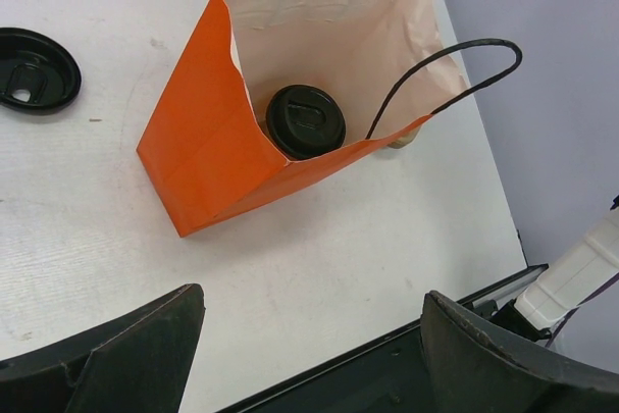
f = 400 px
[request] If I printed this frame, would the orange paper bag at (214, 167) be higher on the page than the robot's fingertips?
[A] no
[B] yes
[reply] [B] yes
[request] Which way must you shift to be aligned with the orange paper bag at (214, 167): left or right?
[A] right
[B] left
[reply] [B] left
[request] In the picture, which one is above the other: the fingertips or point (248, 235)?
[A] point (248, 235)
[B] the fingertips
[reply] [A] point (248, 235)
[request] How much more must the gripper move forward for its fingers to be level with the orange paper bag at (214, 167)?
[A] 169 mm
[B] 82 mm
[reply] [A] 169 mm
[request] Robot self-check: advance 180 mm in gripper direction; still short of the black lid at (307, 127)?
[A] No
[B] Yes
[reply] [B] Yes
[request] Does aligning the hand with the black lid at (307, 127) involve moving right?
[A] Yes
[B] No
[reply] [B] No
